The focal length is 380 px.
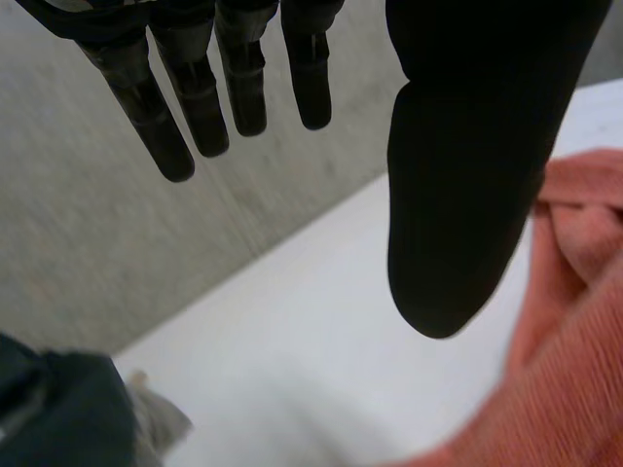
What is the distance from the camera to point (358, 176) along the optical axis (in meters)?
0.812

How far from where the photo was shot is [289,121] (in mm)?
719

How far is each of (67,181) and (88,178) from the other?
1.05 inches

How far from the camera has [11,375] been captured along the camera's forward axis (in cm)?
25.0

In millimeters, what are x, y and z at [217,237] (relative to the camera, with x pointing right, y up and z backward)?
(-166, -2, -670)

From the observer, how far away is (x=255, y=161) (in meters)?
0.693

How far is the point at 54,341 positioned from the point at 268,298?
12.94 inches

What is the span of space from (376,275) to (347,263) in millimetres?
73

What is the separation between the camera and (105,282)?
0.588 metres

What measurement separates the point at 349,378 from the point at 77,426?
199mm

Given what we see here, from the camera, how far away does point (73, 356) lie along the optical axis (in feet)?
1.015

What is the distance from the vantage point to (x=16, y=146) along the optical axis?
1.700 feet

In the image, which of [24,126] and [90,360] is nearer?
[90,360]

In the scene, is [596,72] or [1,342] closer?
[1,342]

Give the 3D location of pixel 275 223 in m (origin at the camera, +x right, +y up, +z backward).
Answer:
(-0.069, 0.025, -0.724)

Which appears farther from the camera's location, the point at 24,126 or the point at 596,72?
the point at 596,72

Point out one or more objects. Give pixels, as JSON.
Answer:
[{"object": "towel", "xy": [574, 321]}]

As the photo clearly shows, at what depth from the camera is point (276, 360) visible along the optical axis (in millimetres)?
394
